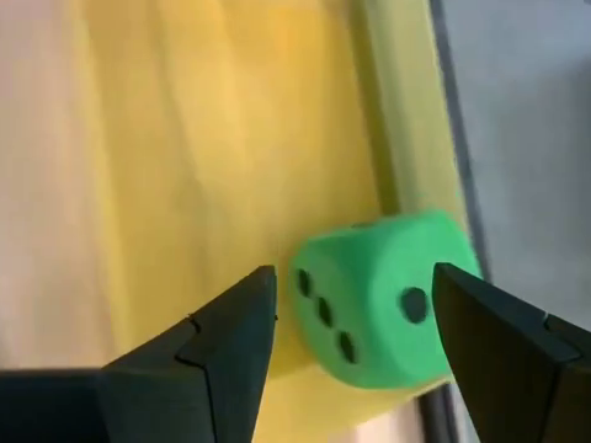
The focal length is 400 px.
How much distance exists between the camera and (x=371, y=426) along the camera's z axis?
265mm

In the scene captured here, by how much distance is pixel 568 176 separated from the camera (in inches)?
74.51

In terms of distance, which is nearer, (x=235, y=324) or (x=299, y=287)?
(x=235, y=324)

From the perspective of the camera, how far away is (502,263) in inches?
63.32

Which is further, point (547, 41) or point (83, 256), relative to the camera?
point (547, 41)

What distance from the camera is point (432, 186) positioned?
244mm

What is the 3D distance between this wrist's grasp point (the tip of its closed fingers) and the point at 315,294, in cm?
10.9

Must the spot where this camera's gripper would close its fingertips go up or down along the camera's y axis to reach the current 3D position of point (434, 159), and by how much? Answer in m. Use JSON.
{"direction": "up", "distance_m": 0.056}

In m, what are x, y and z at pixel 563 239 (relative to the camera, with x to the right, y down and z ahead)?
(1.279, 0.085, 1.814)

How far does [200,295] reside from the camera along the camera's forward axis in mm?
225

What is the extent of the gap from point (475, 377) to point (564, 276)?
2.118 metres

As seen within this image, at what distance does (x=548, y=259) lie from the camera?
175.2 cm

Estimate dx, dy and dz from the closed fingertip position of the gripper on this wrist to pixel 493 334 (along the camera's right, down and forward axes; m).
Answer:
(0.019, 0.003, -0.034)

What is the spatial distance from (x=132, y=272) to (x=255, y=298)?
0.481 feet

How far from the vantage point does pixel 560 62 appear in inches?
78.00

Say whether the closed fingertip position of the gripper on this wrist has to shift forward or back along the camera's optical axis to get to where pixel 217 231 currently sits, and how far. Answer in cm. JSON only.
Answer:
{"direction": "forward", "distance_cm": 12.4}

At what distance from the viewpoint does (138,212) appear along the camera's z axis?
216 millimetres

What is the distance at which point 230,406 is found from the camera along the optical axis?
7.1 cm

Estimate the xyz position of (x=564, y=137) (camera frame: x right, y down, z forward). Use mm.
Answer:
(1359, -426, 1915)

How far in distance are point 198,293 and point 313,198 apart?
0.092 m

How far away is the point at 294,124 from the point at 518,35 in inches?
82.31

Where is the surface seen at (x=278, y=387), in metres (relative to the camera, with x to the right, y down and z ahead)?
(-0.009, 0.097, 0.238)

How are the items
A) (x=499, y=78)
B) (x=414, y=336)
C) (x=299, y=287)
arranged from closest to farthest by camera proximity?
1. (x=414, y=336)
2. (x=299, y=287)
3. (x=499, y=78)

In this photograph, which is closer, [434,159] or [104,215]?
[104,215]

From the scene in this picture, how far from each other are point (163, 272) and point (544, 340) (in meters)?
0.190

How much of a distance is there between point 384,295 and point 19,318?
165mm

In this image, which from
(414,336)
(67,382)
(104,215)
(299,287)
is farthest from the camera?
(299,287)
